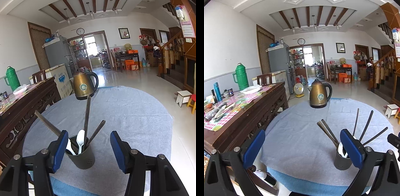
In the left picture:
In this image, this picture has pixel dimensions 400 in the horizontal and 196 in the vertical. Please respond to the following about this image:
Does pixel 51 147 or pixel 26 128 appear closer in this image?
pixel 51 147

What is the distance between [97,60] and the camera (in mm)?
4712

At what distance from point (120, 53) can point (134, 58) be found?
69.8 cm

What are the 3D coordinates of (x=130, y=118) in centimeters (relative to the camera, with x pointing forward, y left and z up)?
(45.5, -16.1, -9.5)

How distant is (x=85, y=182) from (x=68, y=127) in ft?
1.03

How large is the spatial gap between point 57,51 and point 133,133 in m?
3.10

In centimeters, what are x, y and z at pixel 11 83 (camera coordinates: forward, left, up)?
(76.0, 93.5, 18.9)

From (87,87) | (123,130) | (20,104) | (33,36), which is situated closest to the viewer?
(123,130)

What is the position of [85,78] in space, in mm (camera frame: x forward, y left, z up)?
(727, 91, 145)

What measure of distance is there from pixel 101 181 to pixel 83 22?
16.737 ft

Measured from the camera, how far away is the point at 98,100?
688 millimetres

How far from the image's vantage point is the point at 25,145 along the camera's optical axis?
380mm

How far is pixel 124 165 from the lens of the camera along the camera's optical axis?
6.3cm

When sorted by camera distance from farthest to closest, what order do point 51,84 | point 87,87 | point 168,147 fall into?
1. point 51,84
2. point 87,87
3. point 168,147

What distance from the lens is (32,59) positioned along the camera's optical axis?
195.7 cm

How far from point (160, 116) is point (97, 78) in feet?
1.79

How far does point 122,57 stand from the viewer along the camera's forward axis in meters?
3.92

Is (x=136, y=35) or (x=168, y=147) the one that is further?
(x=136, y=35)

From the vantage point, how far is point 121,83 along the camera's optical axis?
8.848ft

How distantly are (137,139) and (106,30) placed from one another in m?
4.80

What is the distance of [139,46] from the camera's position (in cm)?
403.5

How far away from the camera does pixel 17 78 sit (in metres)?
0.82
